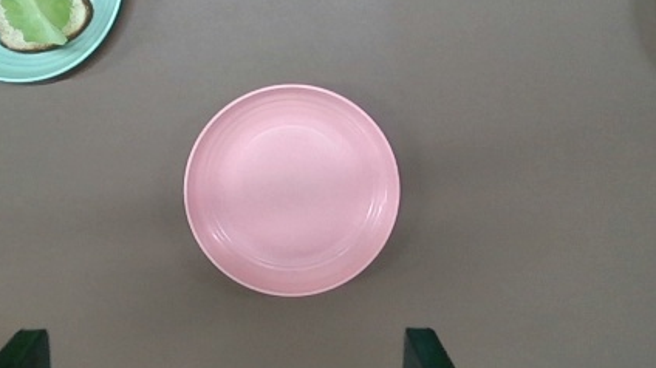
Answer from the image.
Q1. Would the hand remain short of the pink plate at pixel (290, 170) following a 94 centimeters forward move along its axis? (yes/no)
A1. No.

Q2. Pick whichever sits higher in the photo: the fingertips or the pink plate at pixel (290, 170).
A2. The pink plate at pixel (290, 170).

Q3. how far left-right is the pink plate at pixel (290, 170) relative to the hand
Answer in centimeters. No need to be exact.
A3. Right: 3 centimeters.

